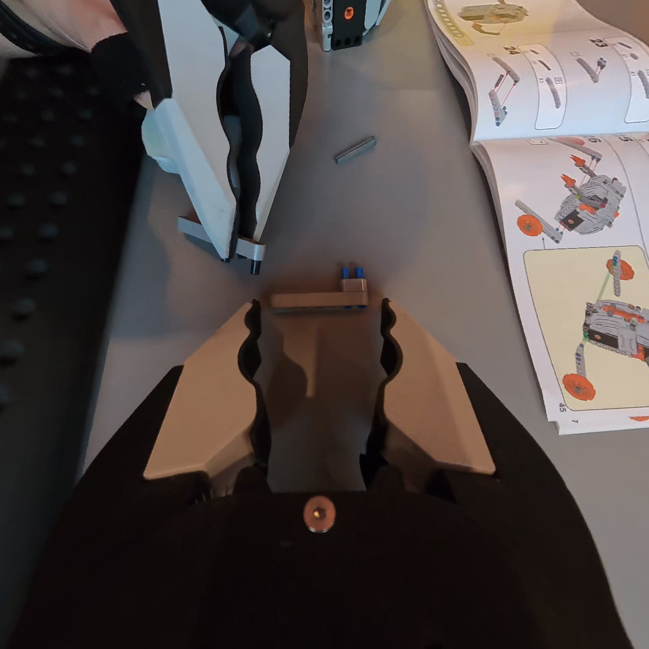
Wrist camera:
The surface at (306, 386) to the surface at (224, 437), how far? No need to be exact. 8 centimeters.
The surface at (77, 288) to the surface at (306, 132), how far? No need to be exact. 17 centimeters.
The surface at (219, 134) to the surface at (256, 417), how far? No need to be exact. 12 centimeters.
